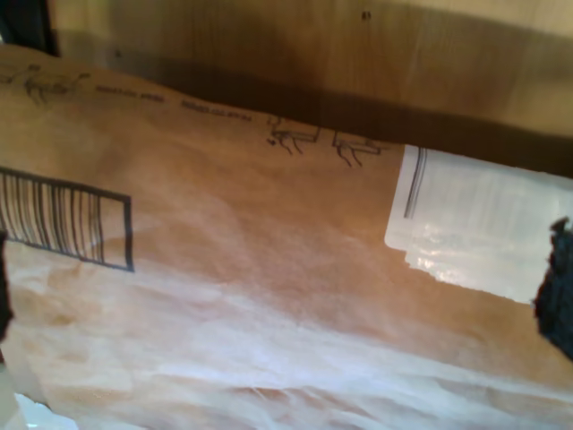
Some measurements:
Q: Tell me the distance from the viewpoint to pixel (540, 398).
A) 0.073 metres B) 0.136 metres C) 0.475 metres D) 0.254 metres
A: D
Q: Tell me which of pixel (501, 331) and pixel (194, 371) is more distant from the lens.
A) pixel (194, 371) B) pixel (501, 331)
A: A
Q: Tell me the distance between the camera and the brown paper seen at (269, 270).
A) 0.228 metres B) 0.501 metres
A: A
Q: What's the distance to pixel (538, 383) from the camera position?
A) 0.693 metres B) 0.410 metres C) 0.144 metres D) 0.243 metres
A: D
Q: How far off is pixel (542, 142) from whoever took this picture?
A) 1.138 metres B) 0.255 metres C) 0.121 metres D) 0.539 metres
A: B
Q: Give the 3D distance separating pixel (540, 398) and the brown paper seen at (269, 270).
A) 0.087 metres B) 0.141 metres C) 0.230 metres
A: B
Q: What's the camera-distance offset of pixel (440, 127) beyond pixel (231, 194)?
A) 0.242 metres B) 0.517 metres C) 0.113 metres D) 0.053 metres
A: D
